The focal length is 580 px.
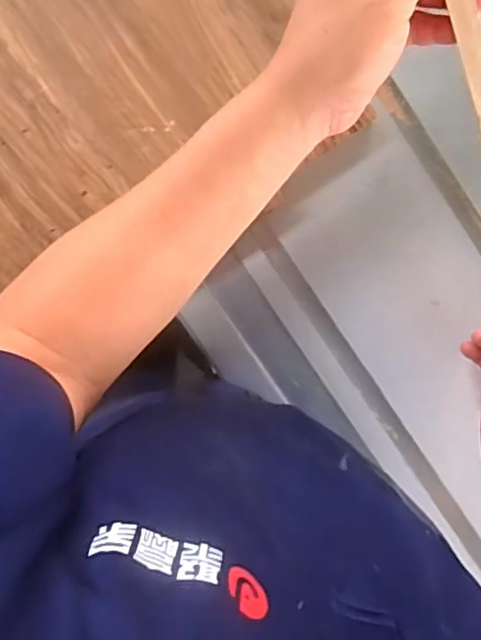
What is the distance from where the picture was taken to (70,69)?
0.45m

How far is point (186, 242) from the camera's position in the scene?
12.87 inches

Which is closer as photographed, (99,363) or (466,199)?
(99,363)

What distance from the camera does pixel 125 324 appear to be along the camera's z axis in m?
0.35

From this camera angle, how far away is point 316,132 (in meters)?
0.32

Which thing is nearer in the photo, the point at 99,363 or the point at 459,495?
the point at 99,363

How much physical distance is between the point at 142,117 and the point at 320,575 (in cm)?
35.5

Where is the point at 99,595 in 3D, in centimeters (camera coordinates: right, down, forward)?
(-4.8, 9.2, 21.2)

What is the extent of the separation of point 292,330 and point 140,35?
290 millimetres

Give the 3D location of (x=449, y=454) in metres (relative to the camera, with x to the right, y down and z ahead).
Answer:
(0.192, 0.120, 0.550)

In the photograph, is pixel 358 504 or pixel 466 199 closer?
pixel 358 504

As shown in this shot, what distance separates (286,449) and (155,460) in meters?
0.10

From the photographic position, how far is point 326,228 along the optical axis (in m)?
0.52

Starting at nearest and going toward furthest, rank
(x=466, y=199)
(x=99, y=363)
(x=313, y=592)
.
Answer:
(x=313, y=592), (x=99, y=363), (x=466, y=199)

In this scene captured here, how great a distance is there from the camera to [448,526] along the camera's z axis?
1.842 feet

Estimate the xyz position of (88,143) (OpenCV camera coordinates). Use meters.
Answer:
(-0.127, -0.149, 0.467)

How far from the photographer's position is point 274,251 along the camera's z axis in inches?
20.44

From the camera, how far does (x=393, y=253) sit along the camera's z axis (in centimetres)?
52.4

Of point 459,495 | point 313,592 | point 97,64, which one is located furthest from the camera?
point 459,495

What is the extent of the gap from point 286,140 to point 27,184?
266 mm

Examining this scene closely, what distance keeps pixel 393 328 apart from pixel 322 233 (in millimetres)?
111

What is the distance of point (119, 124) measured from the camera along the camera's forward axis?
1.514 ft

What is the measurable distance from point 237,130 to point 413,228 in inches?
10.53
